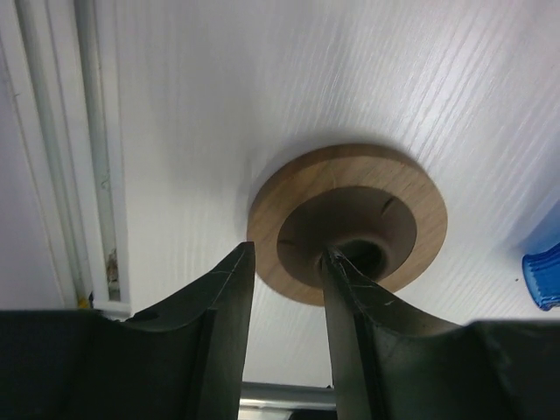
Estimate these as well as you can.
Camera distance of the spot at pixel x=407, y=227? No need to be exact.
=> 165 millimetres
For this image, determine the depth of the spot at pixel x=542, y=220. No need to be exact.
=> 182 millimetres
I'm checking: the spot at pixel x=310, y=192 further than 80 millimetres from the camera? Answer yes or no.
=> yes
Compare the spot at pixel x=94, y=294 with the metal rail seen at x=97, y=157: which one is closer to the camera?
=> the metal rail seen at x=97, y=157
